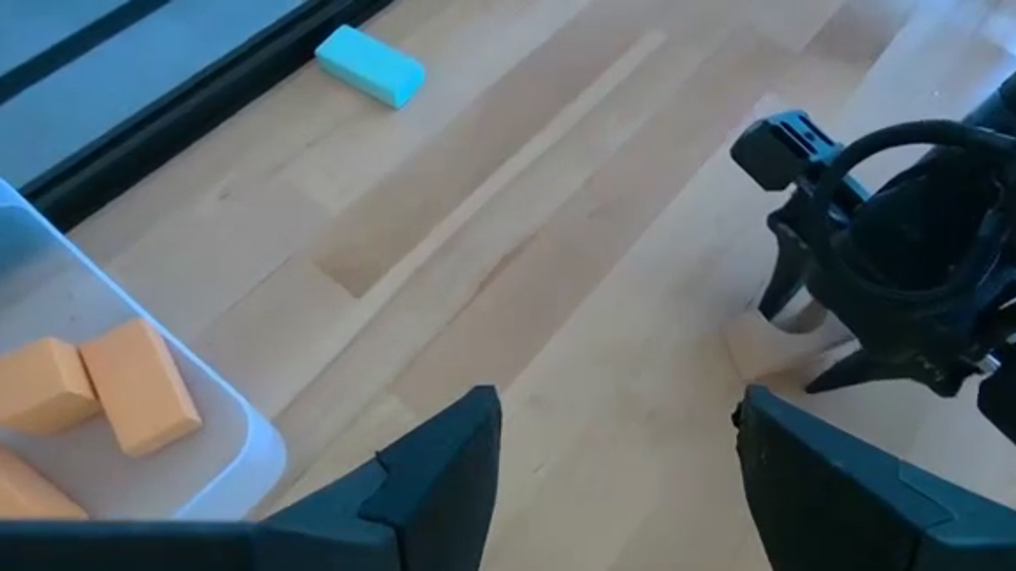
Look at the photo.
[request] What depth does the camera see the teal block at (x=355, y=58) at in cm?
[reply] 36
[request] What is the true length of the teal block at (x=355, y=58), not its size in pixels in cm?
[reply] 6
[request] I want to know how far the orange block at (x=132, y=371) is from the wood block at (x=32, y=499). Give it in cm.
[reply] 6
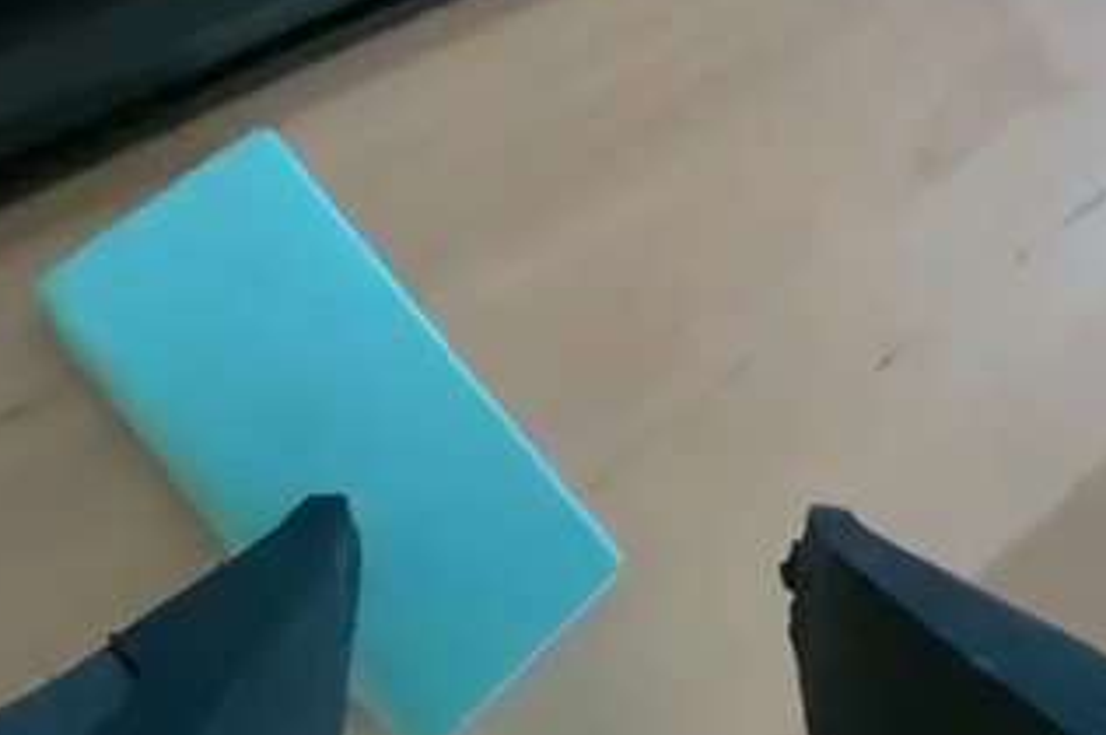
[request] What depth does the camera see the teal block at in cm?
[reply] 12
